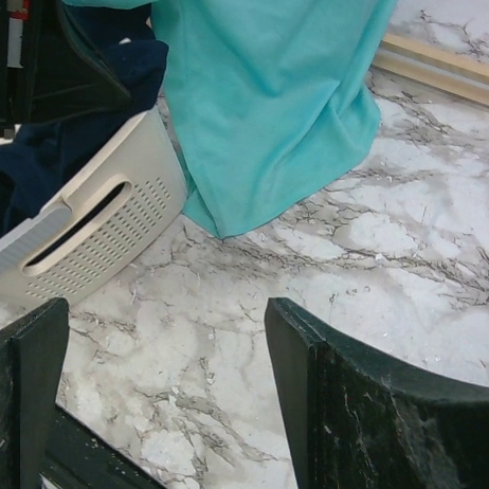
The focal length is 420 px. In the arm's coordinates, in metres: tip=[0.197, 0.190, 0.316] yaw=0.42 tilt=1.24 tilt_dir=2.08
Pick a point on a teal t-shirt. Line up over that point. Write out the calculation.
Teal t-shirt: at (274, 111)
Where the gripper would land: (244, 370)
Gap right in the image: about 0.054 m
Gap up in the image: about 0.285 m
Image right, in the arm's axes = (cos(yaw), sin(yaw)) = (cos(0.42), sin(0.42)) = (0.913, 0.408)
Image up, in the arm's axes = (-sin(yaw), cos(yaw)) = (-0.408, 0.913)
Move = gap right * image right + gap up * image up = 0.054 * (0.913, 0.408) + 0.285 * (-0.408, 0.913) = (-0.067, 0.282) m
Target = tip + move = (0.197, 0.190) + (-0.067, 0.282) = (0.130, 0.472) m
Length of the move = sqrt((-0.067)^2 + 0.282^2) = 0.290 m
Lined up already (within 0.02 m)? 0.290 >= 0.02, so no
